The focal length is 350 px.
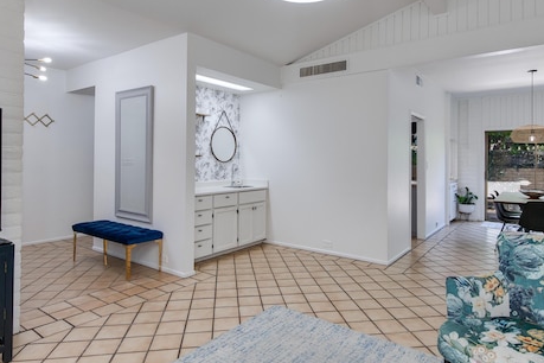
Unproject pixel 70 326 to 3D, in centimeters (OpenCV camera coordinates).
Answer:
(-154, 111, 289)

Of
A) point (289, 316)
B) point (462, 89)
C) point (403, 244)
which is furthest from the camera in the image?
point (462, 89)

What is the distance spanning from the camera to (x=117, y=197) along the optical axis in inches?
182

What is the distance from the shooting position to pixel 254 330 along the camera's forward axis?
2740mm

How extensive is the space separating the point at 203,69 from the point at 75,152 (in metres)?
3.03

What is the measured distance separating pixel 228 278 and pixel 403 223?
2471 millimetres

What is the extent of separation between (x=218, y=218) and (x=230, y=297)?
4.57ft

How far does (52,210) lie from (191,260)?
2985mm

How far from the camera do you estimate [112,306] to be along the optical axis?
3248 mm

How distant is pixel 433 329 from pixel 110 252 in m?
3.95

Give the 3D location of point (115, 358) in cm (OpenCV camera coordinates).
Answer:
(-100, 114, 242)

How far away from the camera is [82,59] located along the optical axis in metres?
4.88

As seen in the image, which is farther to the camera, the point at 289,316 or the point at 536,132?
the point at 536,132

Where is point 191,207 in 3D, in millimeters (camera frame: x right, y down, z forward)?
(-872, 269, 3955)

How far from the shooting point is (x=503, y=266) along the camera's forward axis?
207 centimetres

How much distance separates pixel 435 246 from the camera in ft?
17.2

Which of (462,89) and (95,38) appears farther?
(462,89)

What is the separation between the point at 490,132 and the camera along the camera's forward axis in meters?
7.30

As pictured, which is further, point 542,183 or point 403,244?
point 542,183

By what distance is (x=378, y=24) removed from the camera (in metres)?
4.27

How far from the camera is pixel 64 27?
3.72 meters

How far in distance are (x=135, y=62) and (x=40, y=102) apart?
6.64ft

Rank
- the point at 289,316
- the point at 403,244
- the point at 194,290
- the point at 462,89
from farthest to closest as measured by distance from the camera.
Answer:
the point at 462,89, the point at 403,244, the point at 194,290, the point at 289,316
